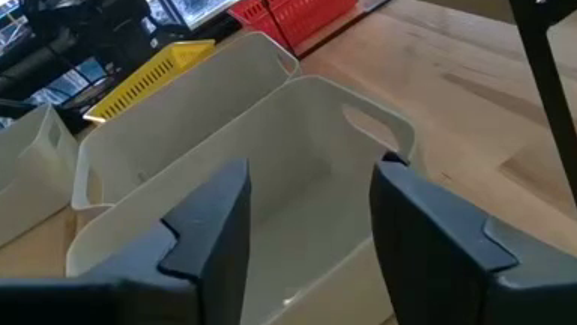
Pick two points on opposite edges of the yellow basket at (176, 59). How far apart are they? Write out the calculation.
True size ≈ 16.7 cm
Edge pixels: (86, 118), (203, 40)
Size in pixels = √((203 - 86)² + (118 - 40)²) = 141 px
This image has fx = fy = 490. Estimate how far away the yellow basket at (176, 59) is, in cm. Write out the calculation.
Depth = focal length · true size / size in pixels = 490 · 16.7 / 141 = 58.0 cm
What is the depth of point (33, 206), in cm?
53.2
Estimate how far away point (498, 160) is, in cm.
30.4
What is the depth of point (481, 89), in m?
0.37
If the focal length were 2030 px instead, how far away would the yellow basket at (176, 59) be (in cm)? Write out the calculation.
Depth = focal length · true size / size in pixels = 2030 · 16.7 / 141 = 240.4 cm
